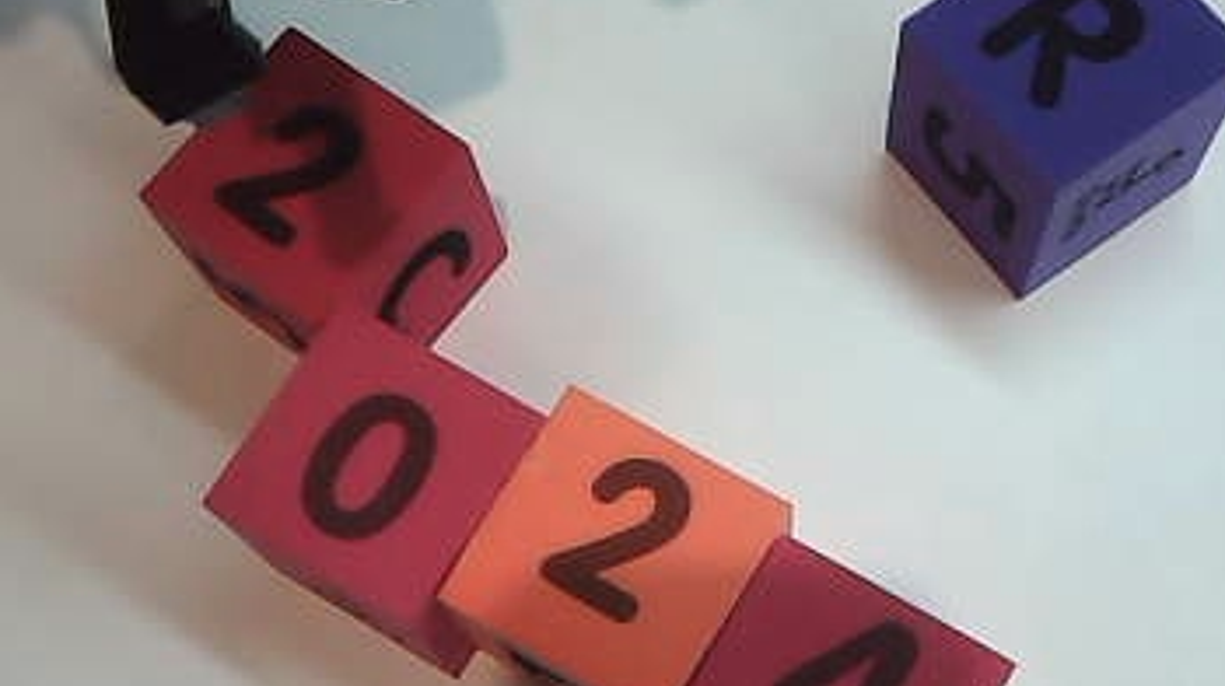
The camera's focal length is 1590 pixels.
In the camera image, which way should you move to go from the blue block seen at (x=1069, y=82) toward the orange block seen at (x=617, y=547), left or right?
A. left
B. right
-> A.
Reading the image from its top edge downward, does the blue block seen at (x=1069, y=82) come before the orange block seen at (x=617, y=547)?
A. yes
B. no
-> A.
A tray lid slides in from the camera's right side. Which is hidden last: the blue block seen at (x=1069, y=82) or the orange block seen at (x=617, y=547)?
A. the blue block
B. the orange block
-> B.
